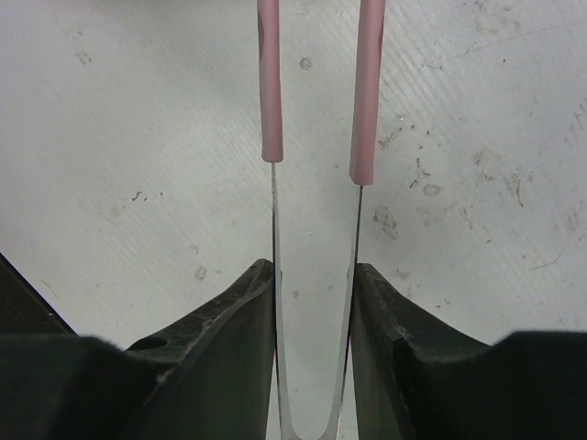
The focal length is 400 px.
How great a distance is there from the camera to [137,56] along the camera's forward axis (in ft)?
0.747

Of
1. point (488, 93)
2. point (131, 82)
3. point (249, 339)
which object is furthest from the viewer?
point (131, 82)

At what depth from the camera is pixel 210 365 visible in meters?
0.063

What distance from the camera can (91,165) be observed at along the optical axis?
0.251m

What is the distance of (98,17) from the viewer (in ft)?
0.738

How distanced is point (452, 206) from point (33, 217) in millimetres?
264

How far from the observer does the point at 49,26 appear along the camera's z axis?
0.756 ft

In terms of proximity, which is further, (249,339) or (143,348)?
(249,339)

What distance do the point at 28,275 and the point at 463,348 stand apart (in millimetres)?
301

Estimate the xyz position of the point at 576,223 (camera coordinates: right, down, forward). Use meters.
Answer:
(0.164, 0.002, 0.217)

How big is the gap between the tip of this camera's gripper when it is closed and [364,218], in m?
0.095

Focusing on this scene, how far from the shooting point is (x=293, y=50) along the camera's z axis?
0.214 m

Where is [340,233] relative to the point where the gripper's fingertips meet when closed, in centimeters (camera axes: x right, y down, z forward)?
(2.2, -1.0, 9.1)

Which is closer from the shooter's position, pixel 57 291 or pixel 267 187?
pixel 267 187

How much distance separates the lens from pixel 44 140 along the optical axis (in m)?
0.251

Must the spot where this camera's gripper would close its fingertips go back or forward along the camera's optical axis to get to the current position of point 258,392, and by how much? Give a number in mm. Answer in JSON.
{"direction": "back", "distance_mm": 39}

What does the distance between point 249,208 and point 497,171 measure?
0.478ft

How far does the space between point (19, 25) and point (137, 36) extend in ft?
0.225

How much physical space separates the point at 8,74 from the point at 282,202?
177mm

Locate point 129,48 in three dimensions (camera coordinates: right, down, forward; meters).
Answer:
(-0.091, -0.096, 0.227)

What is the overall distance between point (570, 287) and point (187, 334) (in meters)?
0.242

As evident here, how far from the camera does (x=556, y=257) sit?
0.225m

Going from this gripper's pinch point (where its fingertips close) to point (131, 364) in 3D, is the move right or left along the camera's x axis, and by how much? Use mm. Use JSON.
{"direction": "left", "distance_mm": 24}

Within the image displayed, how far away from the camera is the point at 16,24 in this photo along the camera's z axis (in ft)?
0.764

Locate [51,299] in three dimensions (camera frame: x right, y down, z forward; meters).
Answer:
(-0.167, 0.055, 0.286)

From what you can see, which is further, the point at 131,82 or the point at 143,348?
the point at 131,82

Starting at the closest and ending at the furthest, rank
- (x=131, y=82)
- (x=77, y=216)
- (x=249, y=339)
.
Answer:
(x=249, y=339) < (x=131, y=82) < (x=77, y=216)
